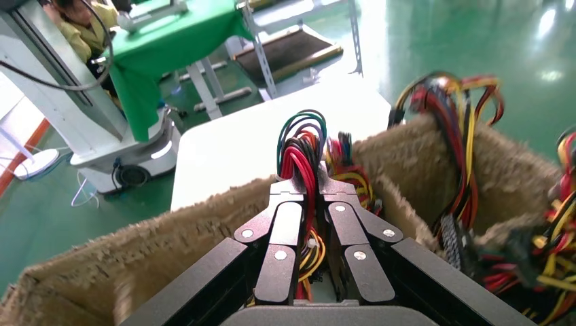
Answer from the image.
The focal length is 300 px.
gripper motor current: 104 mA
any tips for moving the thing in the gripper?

lift slowly so the wires don't snag

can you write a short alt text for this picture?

a robot gripper holds a bundle of colorful wires above a fuzzy brown divided bin.

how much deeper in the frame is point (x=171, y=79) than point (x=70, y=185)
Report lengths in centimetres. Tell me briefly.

113 cm farther.

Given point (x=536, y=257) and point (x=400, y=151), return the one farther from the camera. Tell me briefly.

That's point (x=400, y=151).

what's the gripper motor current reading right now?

104 mA

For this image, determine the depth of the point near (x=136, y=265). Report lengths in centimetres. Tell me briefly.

26 cm or so.

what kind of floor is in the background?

it's a shiny green floor, like in a workshop or factory.

